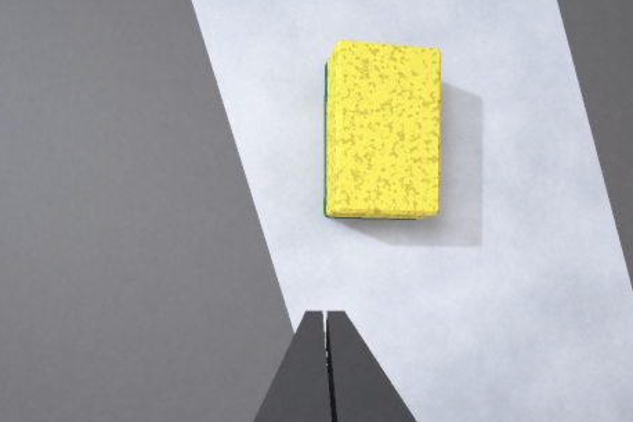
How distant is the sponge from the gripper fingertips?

148 mm

